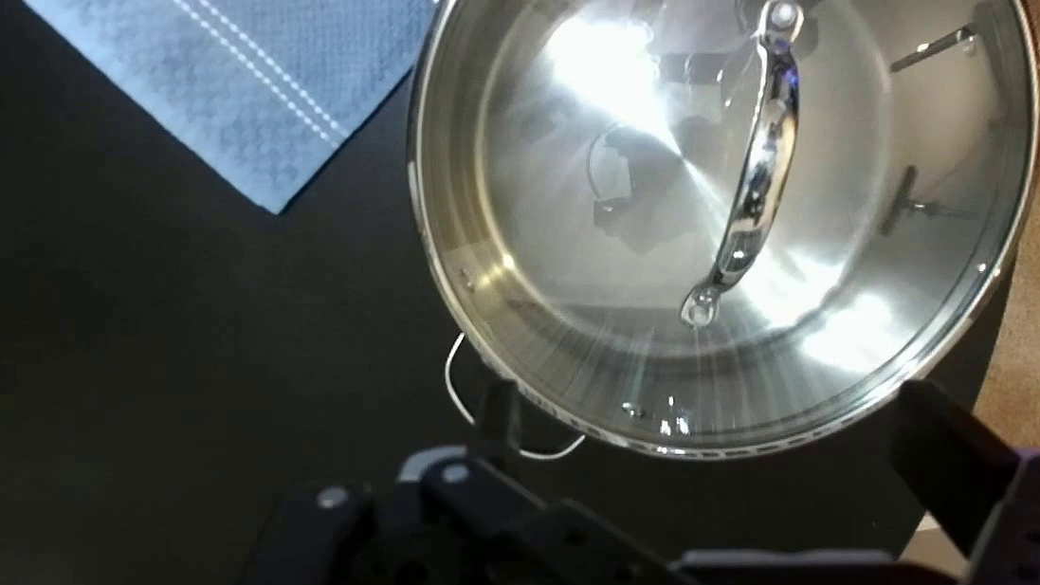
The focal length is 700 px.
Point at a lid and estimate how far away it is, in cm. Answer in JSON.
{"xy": [720, 176], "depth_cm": 39.0}
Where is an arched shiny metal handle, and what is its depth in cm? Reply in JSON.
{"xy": [775, 117], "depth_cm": 22.6}
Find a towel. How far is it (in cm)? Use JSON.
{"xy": [261, 77], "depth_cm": 36.5}
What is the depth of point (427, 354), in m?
0.41
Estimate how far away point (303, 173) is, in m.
0.38
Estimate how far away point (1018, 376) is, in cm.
119.6
